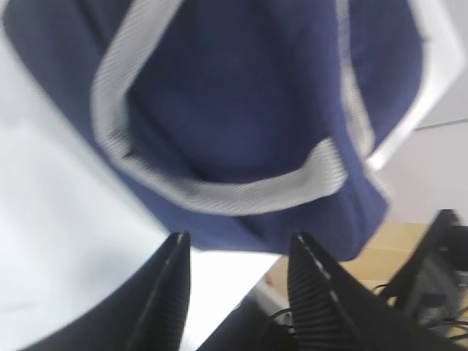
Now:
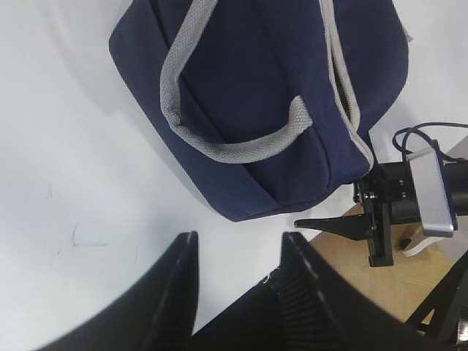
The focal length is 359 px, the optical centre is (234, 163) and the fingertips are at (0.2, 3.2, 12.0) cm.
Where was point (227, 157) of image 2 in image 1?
[208, 204]
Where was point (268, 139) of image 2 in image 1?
[269, 186]
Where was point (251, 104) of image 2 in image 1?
[242, 134]
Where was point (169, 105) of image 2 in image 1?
[112, 129]
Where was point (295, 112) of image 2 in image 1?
[323, 164]
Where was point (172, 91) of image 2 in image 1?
[115, 109]
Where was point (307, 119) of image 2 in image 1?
[339, 173]
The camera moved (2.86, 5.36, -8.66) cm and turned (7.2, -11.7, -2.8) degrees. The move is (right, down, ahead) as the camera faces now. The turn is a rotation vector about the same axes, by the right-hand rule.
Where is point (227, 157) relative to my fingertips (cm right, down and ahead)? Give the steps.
Same point in image 1: (208, 204)
Lens distortion: small
Corrected for the turn = (208, 204) rotated by (-7.2, 11.7, 2.8) degrees = (279, 252)
Parallax in y = 252 - 157 = 95 px
Pixels from centre = 252 - 163 = 89 px
Depth = (focal length * move down - pixels from centre * move ahead) / parallax = (359 * 5.36 - 89 * (-8.66)) / 95 = (1924.24 - (-770.74)) / 95 = 2694.98 / 95 = 28.4 cm
Right of the camera = (x - centre x) * depth / focal length = (227 - 234) * 28.4 / 359 = -0.6 cm
Down from the camera = (y - centre y) * depth / focal length = (157 - 163) * 28.4 / 359 = -0.5 cm
From the fingertips = (right, down, depth) - fingertips = (-0.6, -0.5, 28.4) - (0.2, 3.2, 12.0) = (-0.8, -3.7, 16.4) cm
If I closed now, would that point be between the fingertips? no
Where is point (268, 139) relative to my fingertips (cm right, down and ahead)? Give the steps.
Same point in image 1: (269, 186)
Lens distortion: small
Corrected for the turn = (269, 186) rotated by (-7.2, 11.7, 2.8) degrees = (345, 238)
Parallax in y = 238 - 139 = 99 px
Pixels from centre = 238 - 163 = 75 px
Depth = (focal length * move down - pixels from centre * move ahead) / parallax = (359 * 5.36 - 75 * (-8.66)) / 99 = (1924.24 - (-649.5)) / 99 = 2573.74 / 99 = 26.0 cm
Right of the camera = (x - centre x) * depth / focal length = (268 - 234) * 26.0 / 359 = 2.5 cm
Down from the camera = (y - centre y) * depth / focal length = (139 - 163) * 26.0 / 359 = -1.7 cm
From the fingertips = (right, down, depth) - fingertips = (2.5, -1.7, 26.0) - (0.2, 3.2, 12.0) = (2.3, -4.9, 14.0) cm
If I closed now, would that point be between the fingertips? no
